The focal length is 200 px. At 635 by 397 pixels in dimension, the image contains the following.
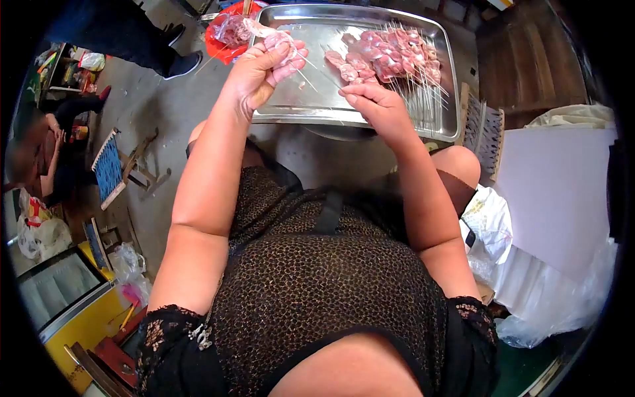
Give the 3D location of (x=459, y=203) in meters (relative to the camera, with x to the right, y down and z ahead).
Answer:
(0.284, 0.023, 0.324)

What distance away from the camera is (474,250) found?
0.548 m

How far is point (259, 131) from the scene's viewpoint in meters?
0.797

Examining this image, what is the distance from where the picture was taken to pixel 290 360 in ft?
0.414

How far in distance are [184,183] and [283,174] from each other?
0.976 feet

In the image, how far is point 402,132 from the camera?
0.265m

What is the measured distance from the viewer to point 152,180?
81.9 centimetres

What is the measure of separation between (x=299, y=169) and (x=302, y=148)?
0.084 meters

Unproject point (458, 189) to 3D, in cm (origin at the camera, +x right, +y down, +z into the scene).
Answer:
(27.3, -0.4, 31.7)

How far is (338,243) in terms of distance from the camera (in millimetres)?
233

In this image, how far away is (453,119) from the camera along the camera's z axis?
381 millimetres

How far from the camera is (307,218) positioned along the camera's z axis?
1.185 ft

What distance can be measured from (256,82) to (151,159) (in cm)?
92.7

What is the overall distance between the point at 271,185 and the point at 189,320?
29.1 cm

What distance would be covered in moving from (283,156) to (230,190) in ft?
1.817

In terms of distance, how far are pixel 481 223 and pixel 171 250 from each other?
80.7cm

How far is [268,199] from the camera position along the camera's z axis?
0.377m

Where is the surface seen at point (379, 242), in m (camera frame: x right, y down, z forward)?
(0.080, 0.063, 0.237)
